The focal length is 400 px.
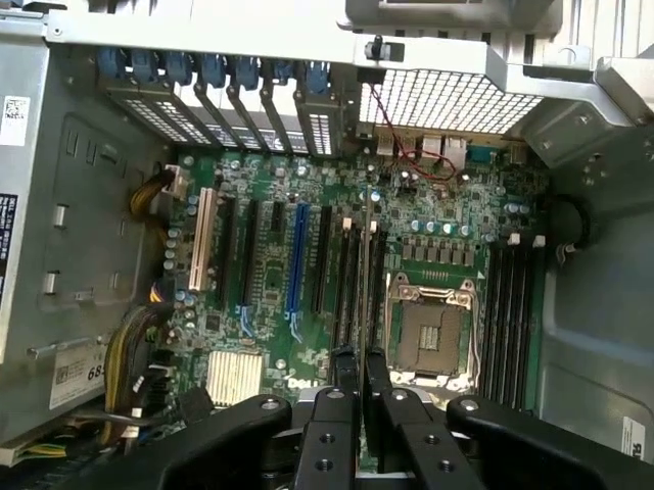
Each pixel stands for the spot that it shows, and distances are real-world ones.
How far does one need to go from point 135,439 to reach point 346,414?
25.9 centimetres

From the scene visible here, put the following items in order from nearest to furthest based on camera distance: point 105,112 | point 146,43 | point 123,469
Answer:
point 123,469, point 146,43, point 105,112

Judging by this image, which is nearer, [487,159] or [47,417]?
[47,417]

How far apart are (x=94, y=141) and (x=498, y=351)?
1.093 ft

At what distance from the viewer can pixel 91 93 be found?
0.241 m

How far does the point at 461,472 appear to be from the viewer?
7.3 cm

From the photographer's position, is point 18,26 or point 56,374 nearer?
point 18,26

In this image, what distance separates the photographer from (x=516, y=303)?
13.01 inches

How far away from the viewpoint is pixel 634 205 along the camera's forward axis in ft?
0.777

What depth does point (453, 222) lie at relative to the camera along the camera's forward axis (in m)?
0.340

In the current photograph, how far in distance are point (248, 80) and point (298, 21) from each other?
18.5cm

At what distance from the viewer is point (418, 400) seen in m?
0.110

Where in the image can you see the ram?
(364, 285)

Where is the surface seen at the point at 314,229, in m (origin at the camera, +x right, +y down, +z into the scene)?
(-0.010, -0.017, 0.344)

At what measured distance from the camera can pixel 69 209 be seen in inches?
9.23

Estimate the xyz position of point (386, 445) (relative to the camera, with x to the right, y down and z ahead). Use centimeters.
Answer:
(1.6, 5.0, 10.3)

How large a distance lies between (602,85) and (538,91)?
0.110ft

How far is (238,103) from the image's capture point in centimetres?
25.4

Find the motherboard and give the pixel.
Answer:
(255,338)
